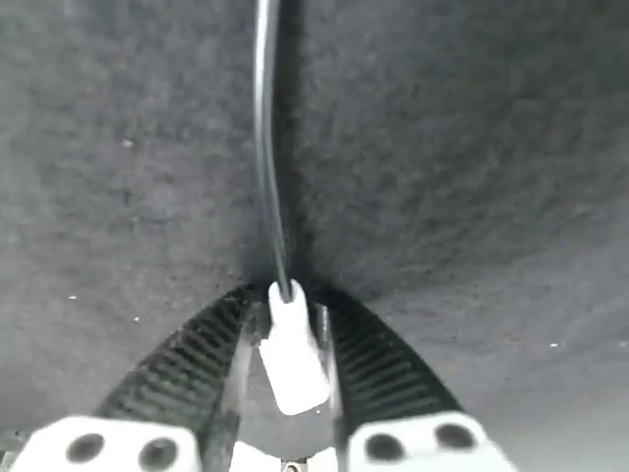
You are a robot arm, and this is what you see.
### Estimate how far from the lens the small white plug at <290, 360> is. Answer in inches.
5.0

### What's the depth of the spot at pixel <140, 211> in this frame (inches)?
3.8

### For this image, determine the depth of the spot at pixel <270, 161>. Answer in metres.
0.080

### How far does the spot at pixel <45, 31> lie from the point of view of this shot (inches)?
2.6

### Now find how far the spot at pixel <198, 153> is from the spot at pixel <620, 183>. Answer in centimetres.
7.9

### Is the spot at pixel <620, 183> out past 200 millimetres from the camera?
No.

